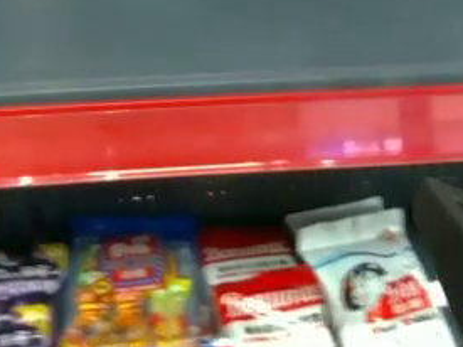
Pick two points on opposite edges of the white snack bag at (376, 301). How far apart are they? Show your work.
Real size ≈ 12.3 cm
Edges: (332, 319), (426, 282)
Apparent size = √((426 − 332)² + (319 − 282)²) = 101 px
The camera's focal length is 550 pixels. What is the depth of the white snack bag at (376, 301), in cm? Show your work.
Distance from the camera = focal length × real size ÷ apparent size = 550 × 12.3 ÷ 101 = 67.0 cm
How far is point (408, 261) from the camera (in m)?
0.669
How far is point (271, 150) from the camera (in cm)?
28.3
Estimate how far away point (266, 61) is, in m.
0.295
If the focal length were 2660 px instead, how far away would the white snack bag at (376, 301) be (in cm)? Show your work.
Distance from the camera = focal length × real size ÷ apparent size = 2660 × 12.3 ÷ 101 = 323.9 cm
